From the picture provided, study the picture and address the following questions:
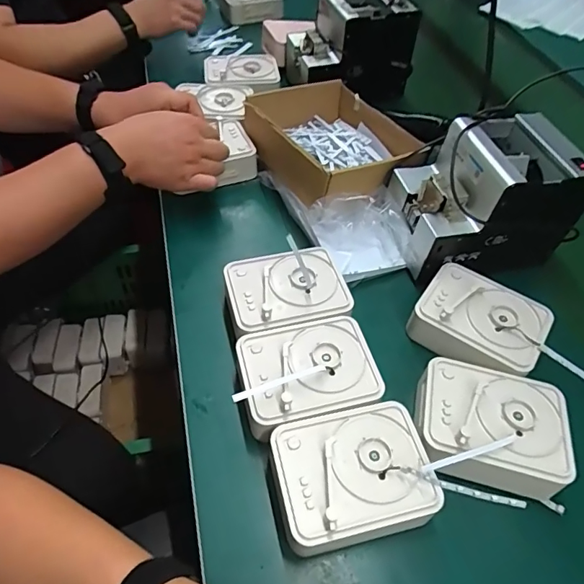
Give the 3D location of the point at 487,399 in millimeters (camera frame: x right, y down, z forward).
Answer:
(178, 97, 424)

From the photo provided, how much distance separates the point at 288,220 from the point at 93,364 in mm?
665

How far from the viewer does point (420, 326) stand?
19.48 inches

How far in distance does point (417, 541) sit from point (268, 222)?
1.325 feet

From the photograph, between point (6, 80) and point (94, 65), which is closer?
point (6, 80)

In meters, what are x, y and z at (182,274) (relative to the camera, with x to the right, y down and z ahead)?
(-0.130, -0.021, 0.549)

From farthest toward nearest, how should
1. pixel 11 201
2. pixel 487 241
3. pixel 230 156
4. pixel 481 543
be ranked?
pixel 230 156, pixel 487 241, pixel 11 201, pixel 481 543

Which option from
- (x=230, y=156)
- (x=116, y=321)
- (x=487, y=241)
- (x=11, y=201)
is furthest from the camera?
(x=116, y=321)

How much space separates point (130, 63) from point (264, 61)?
258 millimetres

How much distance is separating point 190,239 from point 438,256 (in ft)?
0.992

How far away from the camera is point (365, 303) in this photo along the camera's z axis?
1.789 feet

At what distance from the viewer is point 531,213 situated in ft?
1.659

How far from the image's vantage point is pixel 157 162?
553mm

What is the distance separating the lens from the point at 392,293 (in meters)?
0.565

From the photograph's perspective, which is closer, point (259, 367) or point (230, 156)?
point (259, 367)

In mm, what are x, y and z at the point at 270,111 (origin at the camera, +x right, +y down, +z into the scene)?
(-33, -276, 708)

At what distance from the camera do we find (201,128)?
0.580m

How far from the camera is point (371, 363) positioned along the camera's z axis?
444mm

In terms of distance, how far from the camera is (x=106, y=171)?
20.15 inches

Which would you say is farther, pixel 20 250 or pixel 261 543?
pixel 20 250

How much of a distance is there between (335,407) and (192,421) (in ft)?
0.462

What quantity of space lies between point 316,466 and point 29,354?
90.5 centimetres

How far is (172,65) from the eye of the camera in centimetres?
94.4
